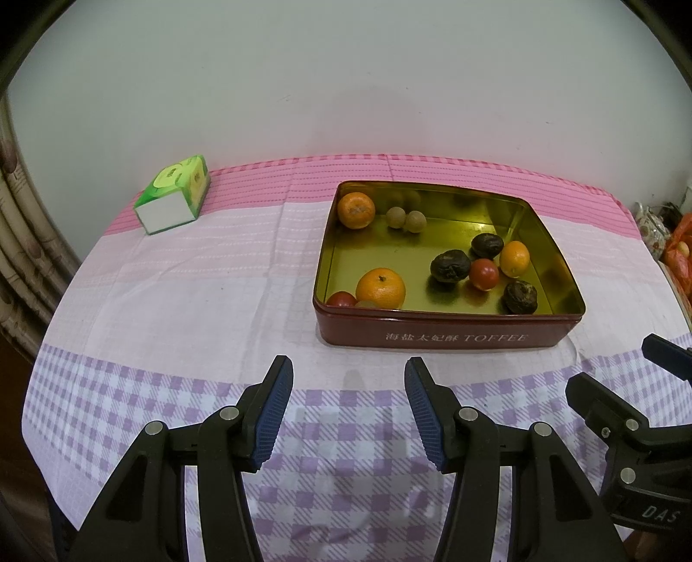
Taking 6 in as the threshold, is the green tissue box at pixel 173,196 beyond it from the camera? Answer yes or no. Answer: yes
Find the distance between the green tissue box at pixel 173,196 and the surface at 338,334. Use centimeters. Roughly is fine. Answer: About 31 cm apart.
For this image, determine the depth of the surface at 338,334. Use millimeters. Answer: 201 mm or so.
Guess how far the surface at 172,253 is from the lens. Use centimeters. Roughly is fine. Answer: Roughly 30 cm from the viewpoint.
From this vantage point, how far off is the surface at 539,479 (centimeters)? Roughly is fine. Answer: 4 cm or so.
